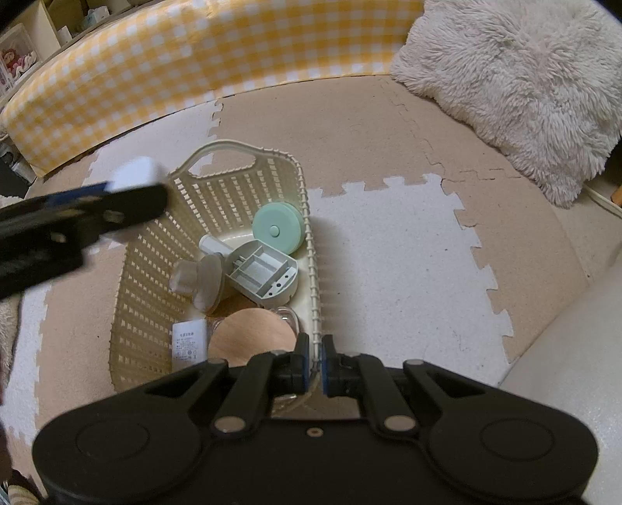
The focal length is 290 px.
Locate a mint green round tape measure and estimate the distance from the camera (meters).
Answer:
[277,227], 0.251 meters

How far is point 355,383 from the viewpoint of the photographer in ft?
0.290

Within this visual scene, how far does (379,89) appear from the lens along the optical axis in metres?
0.405

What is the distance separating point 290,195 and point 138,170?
133mm

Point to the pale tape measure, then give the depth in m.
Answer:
(134, 173), 0.135 m

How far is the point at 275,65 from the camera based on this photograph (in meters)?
0.403

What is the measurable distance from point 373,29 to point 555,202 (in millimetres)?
385

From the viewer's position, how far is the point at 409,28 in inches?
13.50

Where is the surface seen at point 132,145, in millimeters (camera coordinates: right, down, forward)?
(-342, -231, 417)

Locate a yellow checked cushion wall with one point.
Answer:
(194, 58)

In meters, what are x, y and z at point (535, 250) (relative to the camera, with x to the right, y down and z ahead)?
(0.238, -0.022, 0.251)

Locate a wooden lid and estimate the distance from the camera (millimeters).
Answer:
(253,336), 195 millimeters

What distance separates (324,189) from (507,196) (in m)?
0.220

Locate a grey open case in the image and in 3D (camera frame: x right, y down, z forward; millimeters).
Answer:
[264,276], at (-46, 5, 242)

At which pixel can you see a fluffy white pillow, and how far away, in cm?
(513, 85), 22.6 cm

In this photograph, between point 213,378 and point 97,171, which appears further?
point 97,171

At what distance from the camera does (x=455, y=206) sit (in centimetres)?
28.4

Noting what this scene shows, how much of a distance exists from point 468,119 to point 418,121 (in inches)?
2.91

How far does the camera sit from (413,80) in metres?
0.363

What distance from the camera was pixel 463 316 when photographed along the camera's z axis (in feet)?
0.757

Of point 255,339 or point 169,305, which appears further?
point 169,305

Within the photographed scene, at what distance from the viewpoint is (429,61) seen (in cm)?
31.5

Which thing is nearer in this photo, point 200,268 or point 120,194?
point 120,194
